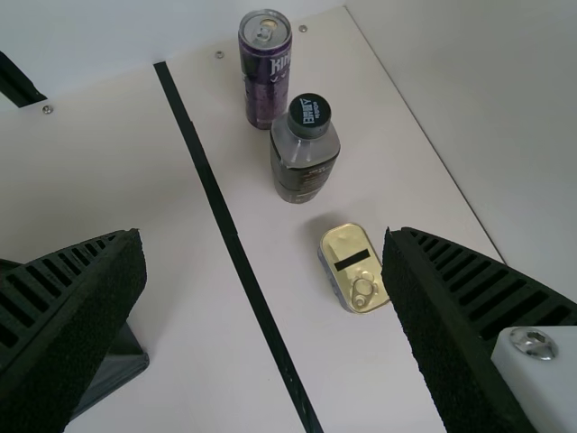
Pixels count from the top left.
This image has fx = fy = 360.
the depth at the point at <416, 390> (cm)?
40.4
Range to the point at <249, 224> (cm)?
45.6
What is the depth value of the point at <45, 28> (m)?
0.413
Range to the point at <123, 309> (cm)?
9.8
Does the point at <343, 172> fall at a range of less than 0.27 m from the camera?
No.
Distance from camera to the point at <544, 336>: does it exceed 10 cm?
No.
